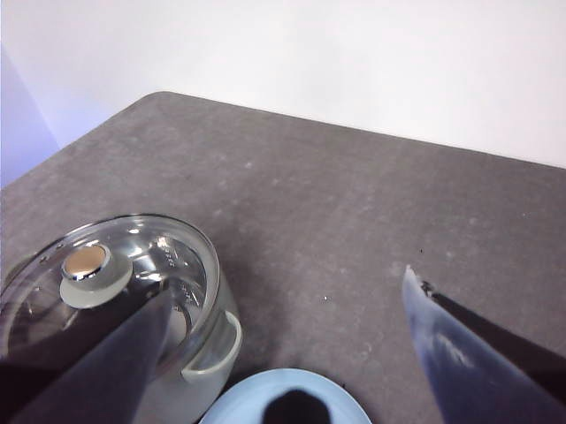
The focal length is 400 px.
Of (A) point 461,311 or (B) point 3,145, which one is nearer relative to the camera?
(A) point 461,311

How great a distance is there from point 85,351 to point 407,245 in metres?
0.571

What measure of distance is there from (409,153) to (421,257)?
0.266 metres

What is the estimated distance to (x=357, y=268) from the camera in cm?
58.3

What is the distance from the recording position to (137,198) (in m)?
0.746

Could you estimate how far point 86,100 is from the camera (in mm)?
1273

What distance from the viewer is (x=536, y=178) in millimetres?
693

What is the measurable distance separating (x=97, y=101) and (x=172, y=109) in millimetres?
407

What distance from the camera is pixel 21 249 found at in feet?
2.204

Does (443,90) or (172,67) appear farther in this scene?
(172,67)

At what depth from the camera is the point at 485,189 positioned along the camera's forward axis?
68.5 centimetres

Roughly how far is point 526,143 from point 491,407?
75.7cm

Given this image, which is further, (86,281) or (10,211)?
(10,211)

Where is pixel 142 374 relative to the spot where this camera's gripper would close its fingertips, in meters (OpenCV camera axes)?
(-0.039, 0.018, -0.027)

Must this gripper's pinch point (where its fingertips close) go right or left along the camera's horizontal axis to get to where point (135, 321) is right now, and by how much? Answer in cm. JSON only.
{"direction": "left", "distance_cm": 3.9}

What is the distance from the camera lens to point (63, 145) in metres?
1.526

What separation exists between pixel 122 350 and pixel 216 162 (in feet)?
2.402

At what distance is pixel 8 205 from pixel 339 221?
62.7cm

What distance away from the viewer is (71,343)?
0.277ft

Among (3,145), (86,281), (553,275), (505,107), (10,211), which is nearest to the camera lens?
(86,281)

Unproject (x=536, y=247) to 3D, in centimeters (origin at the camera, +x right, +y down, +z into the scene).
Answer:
(35.9, 5.4, 58.4)

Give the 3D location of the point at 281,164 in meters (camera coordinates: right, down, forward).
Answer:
(-0.017, -0.091, 0.785)

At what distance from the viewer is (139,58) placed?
1.047 m

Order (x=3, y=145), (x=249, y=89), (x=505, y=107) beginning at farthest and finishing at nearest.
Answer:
(x=3, y=145) → (x=249, y=89) → (x=505, y=107)

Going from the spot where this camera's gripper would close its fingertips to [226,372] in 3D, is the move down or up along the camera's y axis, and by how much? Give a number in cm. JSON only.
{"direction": "down", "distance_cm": 15.0}

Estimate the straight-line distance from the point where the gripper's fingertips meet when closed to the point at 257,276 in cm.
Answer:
46.1

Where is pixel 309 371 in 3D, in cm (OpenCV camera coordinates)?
(2.3, 19.2, 47.8)
